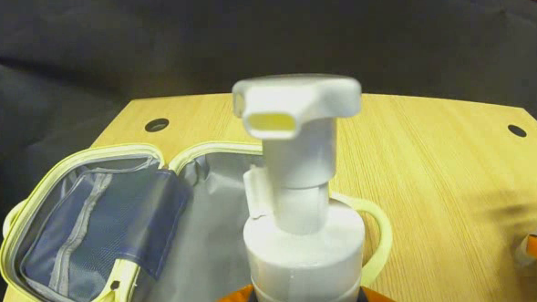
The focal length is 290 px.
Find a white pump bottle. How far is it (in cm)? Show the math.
Position in the image: (304, 227)
Opposite edges: (244, 226), (363, 223)
Size in pixels = sqrt((363 - 244)**2 + (226 - 223)**2) = 119 px
Actual size ~ 4.6 cm
Depth = focal length * actual size / size in pixels = 290 * 4.6 / 119 = 11.2 cm
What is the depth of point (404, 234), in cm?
38.1
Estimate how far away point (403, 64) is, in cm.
57.7
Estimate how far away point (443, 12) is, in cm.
45.2
